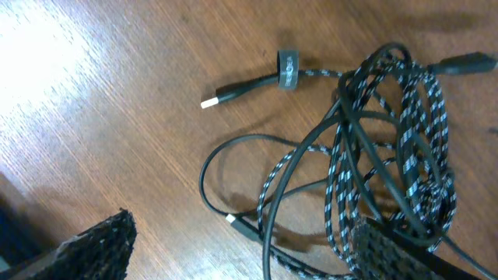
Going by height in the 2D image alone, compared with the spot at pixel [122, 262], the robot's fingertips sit higher.
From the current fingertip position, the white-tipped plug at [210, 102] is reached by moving 30 mm to the left, 13 mm up and 117 mm forward.
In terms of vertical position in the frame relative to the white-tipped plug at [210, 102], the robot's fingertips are further down.
